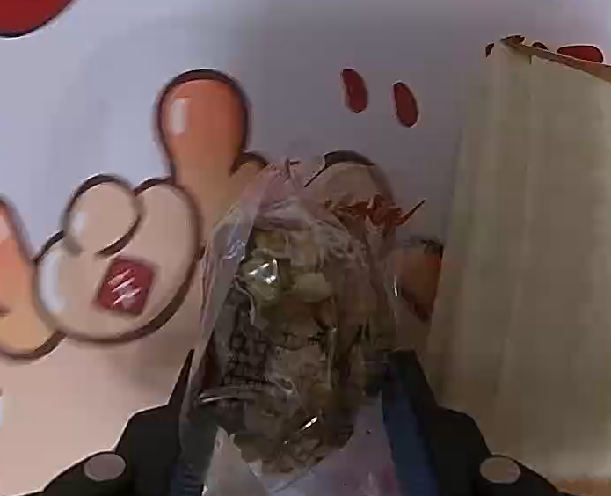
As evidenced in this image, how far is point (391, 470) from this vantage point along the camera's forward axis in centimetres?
13.3

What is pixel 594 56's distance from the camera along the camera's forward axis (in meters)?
0.15

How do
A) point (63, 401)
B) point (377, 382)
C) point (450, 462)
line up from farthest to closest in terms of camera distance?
point (63, 401) → point (377, 382) → point (450, 462)

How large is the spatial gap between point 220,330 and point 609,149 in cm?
10.4

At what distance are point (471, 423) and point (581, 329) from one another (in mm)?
48

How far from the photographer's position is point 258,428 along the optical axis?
96 millimetres

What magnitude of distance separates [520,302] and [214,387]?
2.94 inches

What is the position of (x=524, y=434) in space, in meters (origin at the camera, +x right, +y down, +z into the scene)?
(0.053, 0.045, 0.118)

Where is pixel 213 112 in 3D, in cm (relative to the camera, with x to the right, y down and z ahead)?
(-2.6, -3.9, 15.0)

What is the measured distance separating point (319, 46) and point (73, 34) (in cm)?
8.1

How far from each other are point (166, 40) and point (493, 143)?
0.331 feet

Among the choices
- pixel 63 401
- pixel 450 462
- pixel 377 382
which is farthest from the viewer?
pixel 63 401

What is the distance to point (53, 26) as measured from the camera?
15.7cm

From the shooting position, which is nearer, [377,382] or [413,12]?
[377,382]

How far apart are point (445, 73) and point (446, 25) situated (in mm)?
17

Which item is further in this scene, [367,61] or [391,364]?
[367,61]

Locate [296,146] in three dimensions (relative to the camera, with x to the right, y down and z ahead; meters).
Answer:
(-0.002, -0.028, 0.148)

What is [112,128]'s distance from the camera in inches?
5.91

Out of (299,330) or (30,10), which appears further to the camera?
(30,10)

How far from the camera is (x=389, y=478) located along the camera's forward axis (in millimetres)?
133

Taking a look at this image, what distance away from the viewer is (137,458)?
3.16 inches

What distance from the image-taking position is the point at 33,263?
144 millimetres

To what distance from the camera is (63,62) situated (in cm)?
15.4
